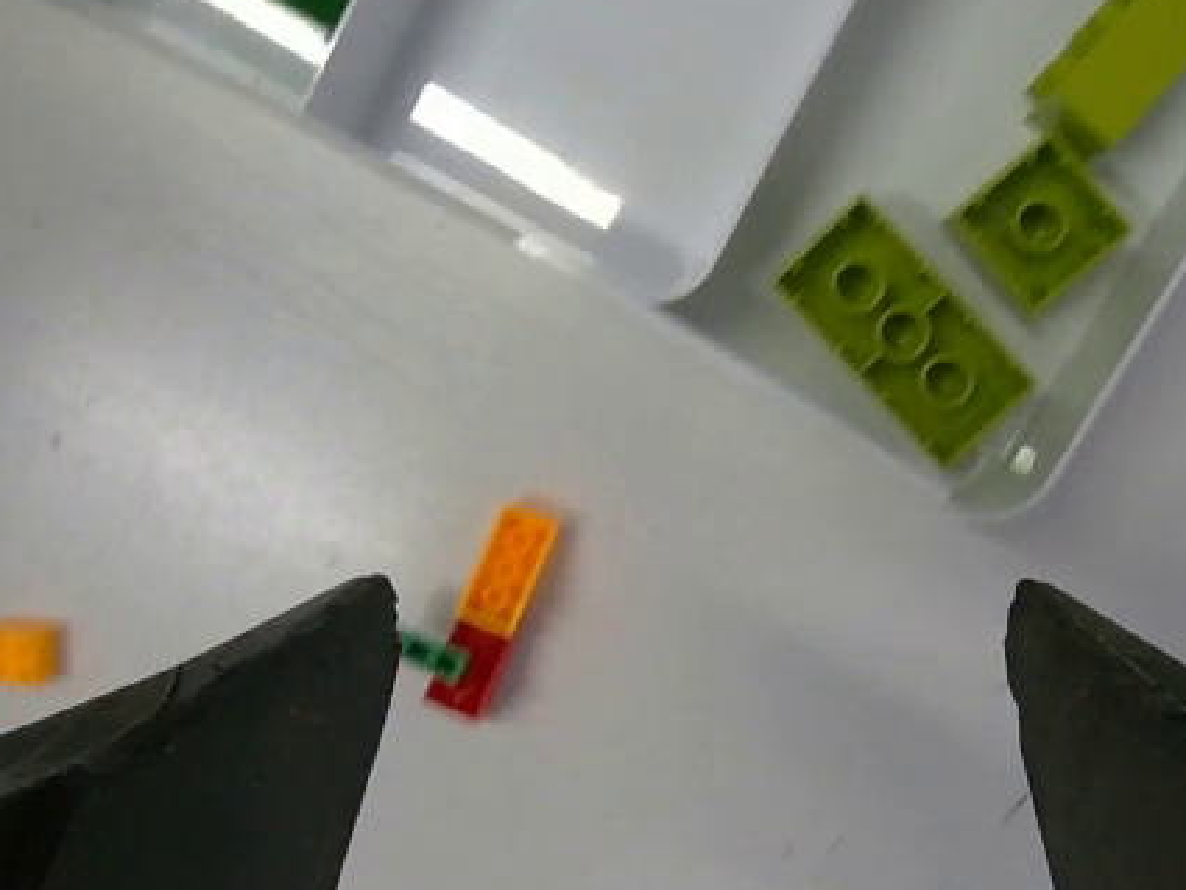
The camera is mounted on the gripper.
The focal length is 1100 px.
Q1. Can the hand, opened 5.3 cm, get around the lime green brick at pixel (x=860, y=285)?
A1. yep

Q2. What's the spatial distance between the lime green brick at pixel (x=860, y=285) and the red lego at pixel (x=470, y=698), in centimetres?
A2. about 14.7 cm

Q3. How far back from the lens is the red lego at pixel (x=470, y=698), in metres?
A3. about 0.289 m

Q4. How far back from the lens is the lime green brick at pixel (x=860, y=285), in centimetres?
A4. about 27.2 cm

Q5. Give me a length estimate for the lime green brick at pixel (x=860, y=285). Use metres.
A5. about 0.062 m

